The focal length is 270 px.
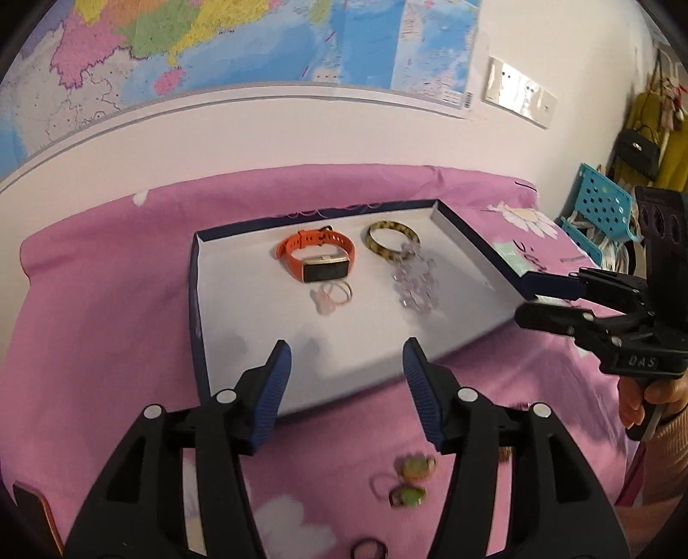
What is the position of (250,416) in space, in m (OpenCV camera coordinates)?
(-0.030, 0.044, 0.071)

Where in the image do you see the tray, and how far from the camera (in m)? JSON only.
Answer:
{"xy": [195, 301], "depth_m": 0.175}

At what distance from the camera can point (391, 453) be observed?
0.142 metres

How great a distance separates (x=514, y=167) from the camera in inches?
18.38

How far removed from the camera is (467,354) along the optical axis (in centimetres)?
20.2

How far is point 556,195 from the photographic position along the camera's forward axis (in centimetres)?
60.6

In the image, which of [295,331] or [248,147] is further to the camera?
[248,147]

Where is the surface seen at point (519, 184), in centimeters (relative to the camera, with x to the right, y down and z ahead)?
(39.4, -21.2, 48.0)

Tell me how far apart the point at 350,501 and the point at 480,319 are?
19.6 cm

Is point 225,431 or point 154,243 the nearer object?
point 225,431

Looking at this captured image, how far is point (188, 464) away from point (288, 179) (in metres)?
0.316

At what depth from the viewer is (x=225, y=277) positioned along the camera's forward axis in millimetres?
225

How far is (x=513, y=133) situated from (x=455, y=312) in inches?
17.02

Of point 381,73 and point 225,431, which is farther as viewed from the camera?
point 381,73

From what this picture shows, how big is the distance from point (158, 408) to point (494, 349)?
0.245 metres

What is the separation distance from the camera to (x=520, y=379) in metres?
0.186

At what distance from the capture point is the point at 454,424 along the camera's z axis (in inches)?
2.69

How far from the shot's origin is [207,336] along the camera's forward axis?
7.16 inches
